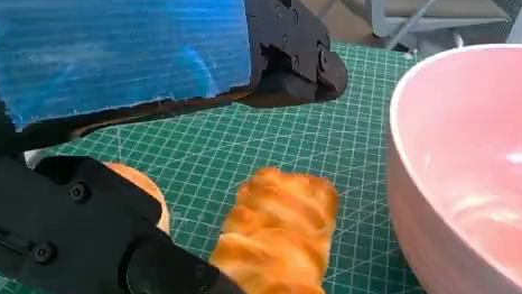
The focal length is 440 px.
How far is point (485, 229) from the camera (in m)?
0.272
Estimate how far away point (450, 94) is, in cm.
26.2
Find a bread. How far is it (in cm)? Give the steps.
Location: (272, 266)
Opposite edges: (210, 259), (322, 285)
Span in pixels = √((322 - 210)² + (285 - 259)²) = 115 px
Real span ≈ 5.4 cm
Depth = focal length × real span / span in pixels = 440 × 5.4 / 115 = 20.7 cm
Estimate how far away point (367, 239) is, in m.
0.274
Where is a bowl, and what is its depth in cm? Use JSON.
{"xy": [507, 216], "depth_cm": 27.8}
